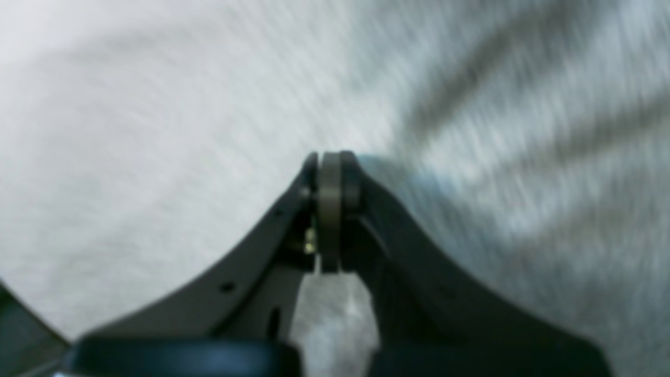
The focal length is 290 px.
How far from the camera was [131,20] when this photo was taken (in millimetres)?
158

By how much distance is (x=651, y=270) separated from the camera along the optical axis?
9.9cm

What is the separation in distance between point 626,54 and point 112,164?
25.1 centimetres

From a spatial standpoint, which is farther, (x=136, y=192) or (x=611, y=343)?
(x=136, y=192)

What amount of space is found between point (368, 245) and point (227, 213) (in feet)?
0.320

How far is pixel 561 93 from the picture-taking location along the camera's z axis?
10.3cm

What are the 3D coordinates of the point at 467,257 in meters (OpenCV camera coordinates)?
(0.054, 0.028, 0.118)

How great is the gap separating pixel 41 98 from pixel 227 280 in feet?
0.757

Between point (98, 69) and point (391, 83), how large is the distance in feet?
0.575

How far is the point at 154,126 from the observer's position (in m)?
0.162

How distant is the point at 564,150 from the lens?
0.104 m

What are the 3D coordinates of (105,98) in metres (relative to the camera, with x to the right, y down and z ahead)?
(-0.138, -0.054, 0.171)

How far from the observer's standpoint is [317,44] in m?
0.128

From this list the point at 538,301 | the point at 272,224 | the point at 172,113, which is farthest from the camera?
the point at 172,113

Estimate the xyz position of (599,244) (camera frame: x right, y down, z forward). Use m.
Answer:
(0.097, 0.020, 0.104)

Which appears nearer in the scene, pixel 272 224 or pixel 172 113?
pixel 272 224

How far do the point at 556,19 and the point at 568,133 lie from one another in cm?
4.1

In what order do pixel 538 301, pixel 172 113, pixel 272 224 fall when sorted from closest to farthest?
pixel 272 224
pixel 538 301
pixel 172 113

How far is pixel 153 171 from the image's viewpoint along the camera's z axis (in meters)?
0.166

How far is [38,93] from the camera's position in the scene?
0.189 meters

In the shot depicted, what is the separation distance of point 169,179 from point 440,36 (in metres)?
0.154

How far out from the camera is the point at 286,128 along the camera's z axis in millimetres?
137

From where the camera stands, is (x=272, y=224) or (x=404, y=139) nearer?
(x=272, y=224)
